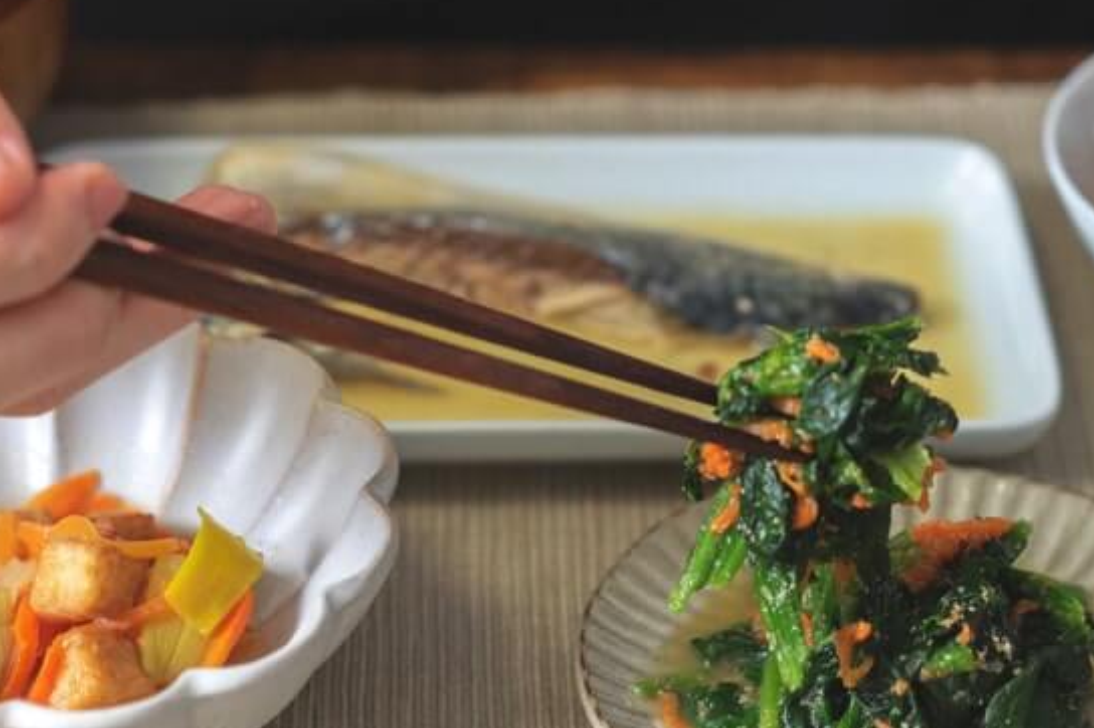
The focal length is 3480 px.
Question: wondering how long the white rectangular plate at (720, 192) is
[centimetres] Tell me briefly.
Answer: around 25.0 cm

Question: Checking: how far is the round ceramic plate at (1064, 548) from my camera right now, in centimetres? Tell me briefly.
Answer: The camera is 72.5 cm from the round ceramic plate at (1064, 548).

